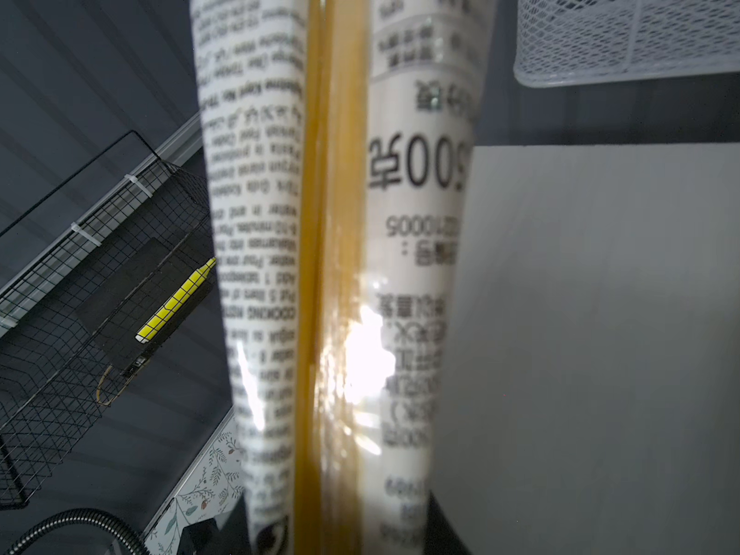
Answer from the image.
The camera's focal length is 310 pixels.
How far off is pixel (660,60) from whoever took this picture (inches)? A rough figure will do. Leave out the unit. 7
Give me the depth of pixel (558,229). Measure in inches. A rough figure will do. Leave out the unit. 6
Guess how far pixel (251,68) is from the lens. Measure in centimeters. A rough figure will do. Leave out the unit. 5
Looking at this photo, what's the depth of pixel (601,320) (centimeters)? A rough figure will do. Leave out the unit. 13
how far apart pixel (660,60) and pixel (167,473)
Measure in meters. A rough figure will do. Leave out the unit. 0.81
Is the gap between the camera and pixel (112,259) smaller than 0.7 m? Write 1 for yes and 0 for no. 1
